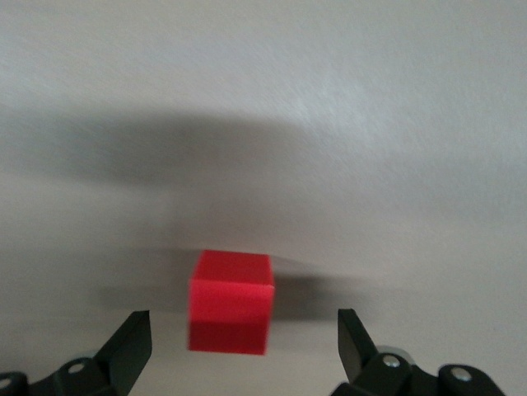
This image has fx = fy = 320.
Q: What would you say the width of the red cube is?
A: 3.4 centimetres.
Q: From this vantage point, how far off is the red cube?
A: 12.8 centimetres.
